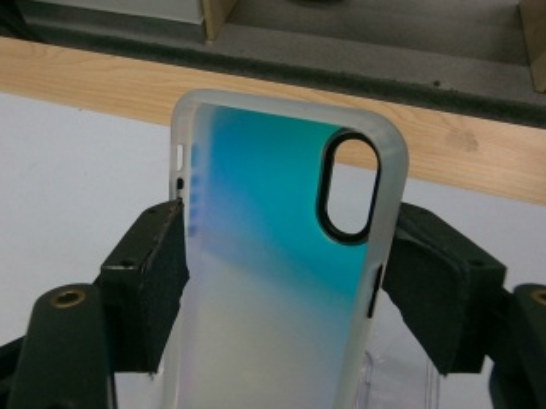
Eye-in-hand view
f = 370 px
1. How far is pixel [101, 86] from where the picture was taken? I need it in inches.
Estimated at 13.0 inches.
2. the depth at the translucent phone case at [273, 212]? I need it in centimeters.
Somewhere near 10.6 centimeters.
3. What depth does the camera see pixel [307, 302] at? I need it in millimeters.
That's 113 millimeters.
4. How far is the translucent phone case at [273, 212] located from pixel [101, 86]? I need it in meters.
I'd say 0.295 meters.
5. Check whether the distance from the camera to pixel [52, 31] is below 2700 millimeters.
Yes
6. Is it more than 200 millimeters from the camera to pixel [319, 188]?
No
